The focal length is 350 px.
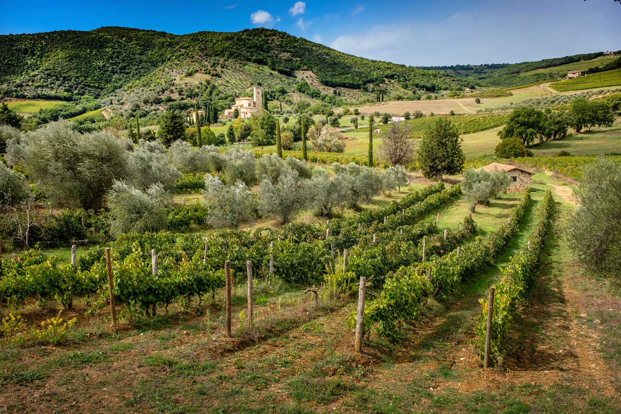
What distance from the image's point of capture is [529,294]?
1488cm

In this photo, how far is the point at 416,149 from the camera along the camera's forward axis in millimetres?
46625

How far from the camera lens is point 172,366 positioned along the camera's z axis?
269 inches

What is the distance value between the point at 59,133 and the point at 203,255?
18822 mm

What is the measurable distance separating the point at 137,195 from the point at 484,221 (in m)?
25.3

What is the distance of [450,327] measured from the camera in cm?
1093

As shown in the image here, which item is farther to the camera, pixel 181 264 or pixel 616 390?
pixel 181 264

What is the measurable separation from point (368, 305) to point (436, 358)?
2.03m

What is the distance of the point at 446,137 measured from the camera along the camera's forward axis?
142ft

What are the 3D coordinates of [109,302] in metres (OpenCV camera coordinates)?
(-5.87, 2.80, 10.26)

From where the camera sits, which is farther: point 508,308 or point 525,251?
point 525,251

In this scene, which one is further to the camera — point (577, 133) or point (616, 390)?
point (577, 133)

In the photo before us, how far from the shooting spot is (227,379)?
6.63 meters

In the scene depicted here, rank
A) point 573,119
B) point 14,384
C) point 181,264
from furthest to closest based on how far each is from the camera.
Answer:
point 573,119, point 181,264, point 14,384

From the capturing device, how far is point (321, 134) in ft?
217

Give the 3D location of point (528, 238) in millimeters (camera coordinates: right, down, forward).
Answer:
(14546, 2085, 23422)

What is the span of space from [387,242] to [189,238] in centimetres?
1033

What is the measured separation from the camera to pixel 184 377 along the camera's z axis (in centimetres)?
650

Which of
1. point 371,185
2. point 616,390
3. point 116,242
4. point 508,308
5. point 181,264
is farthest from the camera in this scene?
point 371,185

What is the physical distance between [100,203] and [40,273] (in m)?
18.7

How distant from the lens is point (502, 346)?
8992mm

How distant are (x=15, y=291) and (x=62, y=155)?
19193 millimetres

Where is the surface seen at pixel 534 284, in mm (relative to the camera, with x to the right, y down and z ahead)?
(10270, 3530, 16078)
